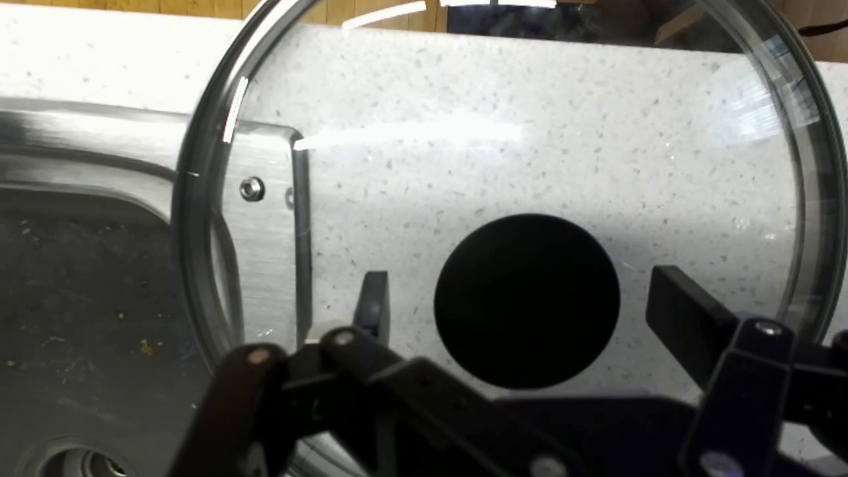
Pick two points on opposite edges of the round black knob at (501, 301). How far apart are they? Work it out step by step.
Physical span ~ 5.7 cm
Edge pixels: (434, 301), (620, 301)
Span in the image = 620 - 434 = 186 px
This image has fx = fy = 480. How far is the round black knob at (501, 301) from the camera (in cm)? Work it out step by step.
Depth = focal length * physical span / span in the image = 480 * 5.7 / 186 = 14.7 cm
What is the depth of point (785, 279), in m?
0.214
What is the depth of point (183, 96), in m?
0.210
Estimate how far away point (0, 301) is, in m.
0.371
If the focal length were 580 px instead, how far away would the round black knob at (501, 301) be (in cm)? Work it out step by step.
Depth = focal length * physical span / span in the image = 580 * 5.7 / 186 = 17.8 cm
